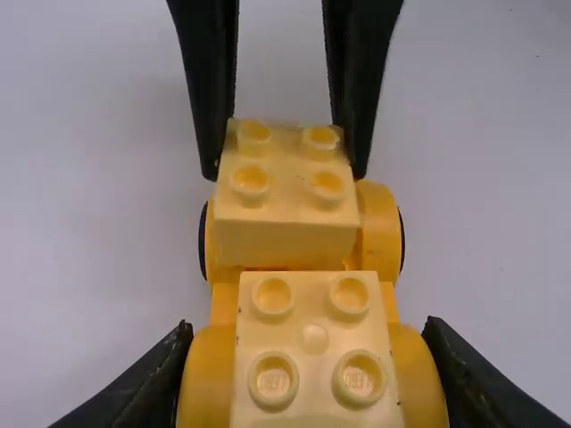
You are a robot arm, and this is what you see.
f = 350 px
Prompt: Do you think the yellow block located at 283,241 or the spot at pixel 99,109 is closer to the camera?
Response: yellow block located at 283,241

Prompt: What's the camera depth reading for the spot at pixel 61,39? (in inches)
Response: 8.5

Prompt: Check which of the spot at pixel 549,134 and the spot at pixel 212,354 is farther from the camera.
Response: spot at pixel 549,134

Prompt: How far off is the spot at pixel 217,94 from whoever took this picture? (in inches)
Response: 3.2

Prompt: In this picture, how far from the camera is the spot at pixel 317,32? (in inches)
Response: 9.0

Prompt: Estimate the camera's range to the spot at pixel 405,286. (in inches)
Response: 4.8

